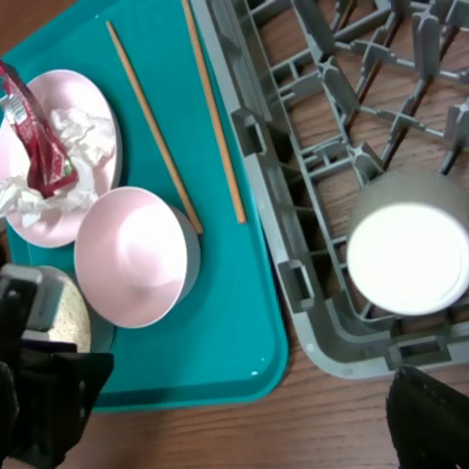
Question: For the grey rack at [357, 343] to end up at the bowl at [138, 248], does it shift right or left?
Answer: left

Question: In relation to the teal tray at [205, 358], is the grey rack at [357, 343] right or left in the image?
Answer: right

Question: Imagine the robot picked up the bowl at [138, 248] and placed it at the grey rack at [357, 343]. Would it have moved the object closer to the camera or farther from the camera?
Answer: closer

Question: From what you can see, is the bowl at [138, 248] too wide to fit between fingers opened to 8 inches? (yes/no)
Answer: no

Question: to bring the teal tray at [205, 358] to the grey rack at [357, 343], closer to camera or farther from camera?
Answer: closer

